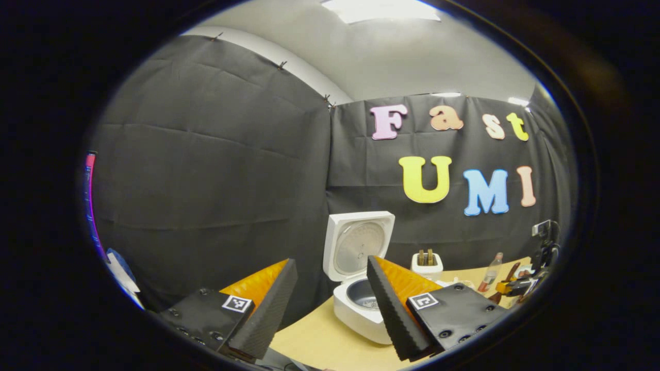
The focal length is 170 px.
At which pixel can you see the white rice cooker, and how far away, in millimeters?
(360, 309), 326 millimeters

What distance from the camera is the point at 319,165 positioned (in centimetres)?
117.4

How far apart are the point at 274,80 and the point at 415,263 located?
135.9 centimetres

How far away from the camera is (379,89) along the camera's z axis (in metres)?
2.516

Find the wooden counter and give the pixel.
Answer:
[319,340]

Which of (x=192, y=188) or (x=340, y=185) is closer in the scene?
(x=192, y=188)

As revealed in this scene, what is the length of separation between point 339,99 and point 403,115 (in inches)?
80.82

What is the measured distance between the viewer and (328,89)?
7.719 feet

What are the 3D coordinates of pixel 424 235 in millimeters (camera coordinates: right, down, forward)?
(565, 324, 836)

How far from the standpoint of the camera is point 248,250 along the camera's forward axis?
65.4 cm

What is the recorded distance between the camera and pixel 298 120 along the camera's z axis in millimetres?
996

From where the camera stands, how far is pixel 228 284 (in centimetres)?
52.2

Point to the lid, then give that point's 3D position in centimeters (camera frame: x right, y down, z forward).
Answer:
[357,246], at (8.7, 20.9, 48.4)

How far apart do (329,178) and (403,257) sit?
0.822 metres

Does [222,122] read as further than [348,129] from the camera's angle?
No

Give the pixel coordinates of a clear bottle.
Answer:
(491, 273)

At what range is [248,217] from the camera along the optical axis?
2.223 ft

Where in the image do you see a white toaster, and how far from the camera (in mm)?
[427, 266], 521 mm

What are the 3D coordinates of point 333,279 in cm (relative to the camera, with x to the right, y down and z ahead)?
(1.1, 33.2, 45.3)

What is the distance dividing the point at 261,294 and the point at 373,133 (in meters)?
1.239

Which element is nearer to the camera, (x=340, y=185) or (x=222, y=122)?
(x=222, y=122)

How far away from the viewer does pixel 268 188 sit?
0.789 m
